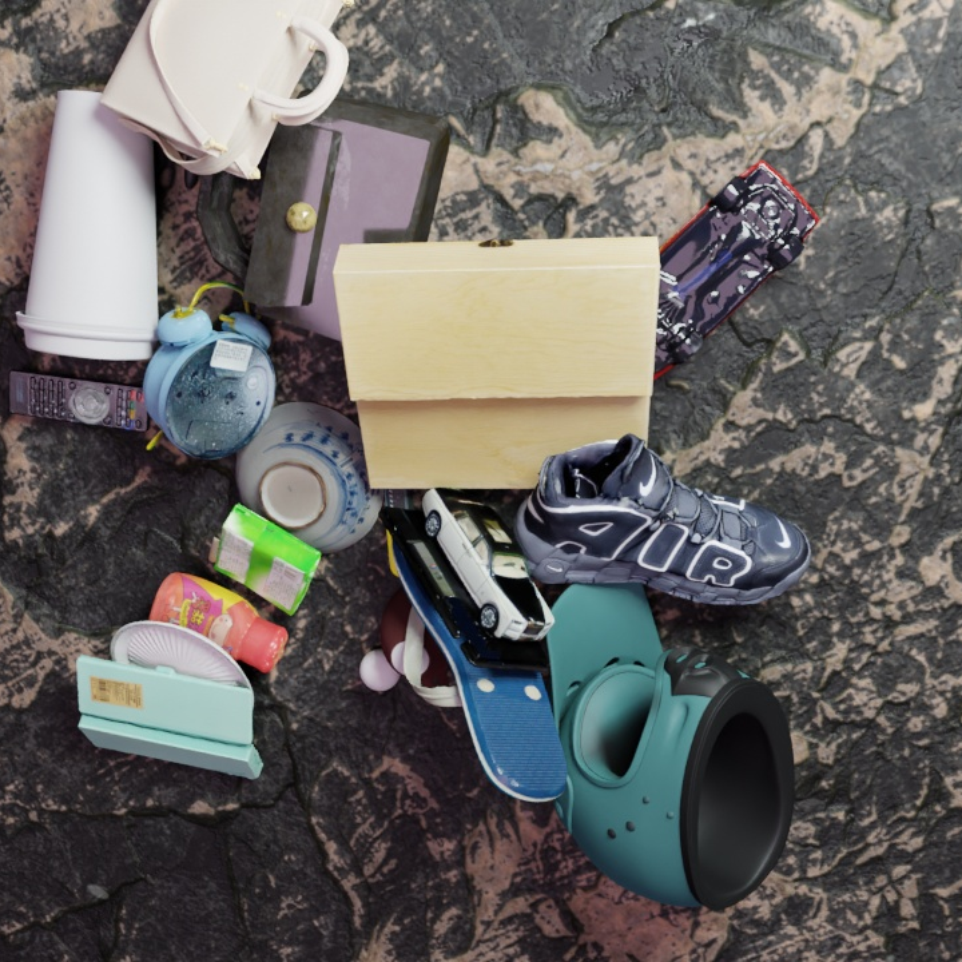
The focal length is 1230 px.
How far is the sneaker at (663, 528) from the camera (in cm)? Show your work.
Edge pixels: (518, 508), (810, 545)
Actual span across the line of sight ≈ 24.5 cm
Span in pixels = √((810 - 518)² + (545 - 508)²) = 294 px
Depth = focal length · actual span / span in pixels = 1230 · 24.5 / 294 = 102.5 cm
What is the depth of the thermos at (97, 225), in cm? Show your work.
Edge pixels: (97, 92), (57, 355)
Actual span across the line of sight ≈ 23.7 cm
Span in pixels = √((97 - 57)² + (355 - 92)²) = 266 px
Depth = focal length · actual span / span in pixels = 1230 · 23.7 / 266 = 109.6 cm
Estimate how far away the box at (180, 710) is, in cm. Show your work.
Edge pixels: (78, 696), (253, 732)
Actual span across the line of sight ≈ 18.1 cm
Span in pixels = √((253 - 78)² + (732 - 696)²) = 179 px
Depth = focal length · actual span / span in pixels = 1230 · 18.1 / 179 = 124.4 cm
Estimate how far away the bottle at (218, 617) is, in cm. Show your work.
Edge pixels: (158, 589), (284, 649)
Actual span across the line of sight ≈ 13.8 cm
Span in pixels = √((284 - 158)² + (649 - 589)²) = 140 px
Depth = focal length · actual span / span in pixels = 1230 · 13.8 / 140 = 121.2 cm
